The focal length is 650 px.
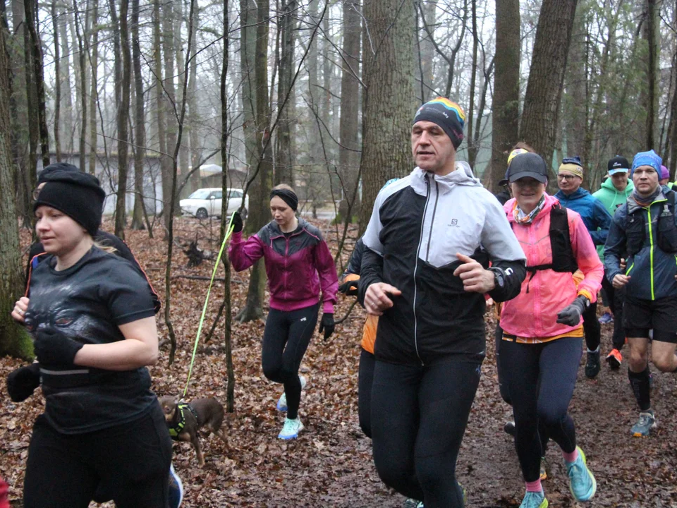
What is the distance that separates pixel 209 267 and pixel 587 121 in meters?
10.9

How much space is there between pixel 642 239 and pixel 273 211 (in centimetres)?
326

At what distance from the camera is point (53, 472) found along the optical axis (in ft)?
8.90

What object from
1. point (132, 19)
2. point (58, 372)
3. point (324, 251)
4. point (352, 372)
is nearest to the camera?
point (58, 372)

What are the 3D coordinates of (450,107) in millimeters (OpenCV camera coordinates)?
(551, -722, 3234)

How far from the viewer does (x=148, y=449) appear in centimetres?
281

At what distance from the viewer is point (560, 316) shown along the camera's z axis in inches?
154

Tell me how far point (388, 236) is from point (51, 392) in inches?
66.4

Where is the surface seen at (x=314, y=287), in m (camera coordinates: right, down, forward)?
(-0.22, 0.31, 5.98)

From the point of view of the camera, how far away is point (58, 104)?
1749 cm

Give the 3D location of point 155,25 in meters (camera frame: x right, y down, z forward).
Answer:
(-4.25, -5.30, 15.06)

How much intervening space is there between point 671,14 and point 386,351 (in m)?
19.0

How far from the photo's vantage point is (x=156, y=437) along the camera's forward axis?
9.36 ft

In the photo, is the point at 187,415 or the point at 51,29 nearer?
the point at 187,415

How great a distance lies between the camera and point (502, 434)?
6130mm

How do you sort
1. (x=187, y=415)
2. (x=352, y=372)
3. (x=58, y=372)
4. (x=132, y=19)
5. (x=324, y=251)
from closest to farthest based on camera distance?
(x=58, y=372)
(x=187, y=415)
(x=324, y=251)
(x=352, y=372)
(x=132, y=19)

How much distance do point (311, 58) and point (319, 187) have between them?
17.2ft

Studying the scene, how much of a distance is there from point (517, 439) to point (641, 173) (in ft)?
8.98

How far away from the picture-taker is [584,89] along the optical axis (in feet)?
67.8

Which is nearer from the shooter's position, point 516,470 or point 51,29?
point 516,470

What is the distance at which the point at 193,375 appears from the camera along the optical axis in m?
7.87

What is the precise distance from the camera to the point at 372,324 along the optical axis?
178 inches

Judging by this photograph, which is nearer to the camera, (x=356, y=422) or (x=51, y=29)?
(x=356, y=422)
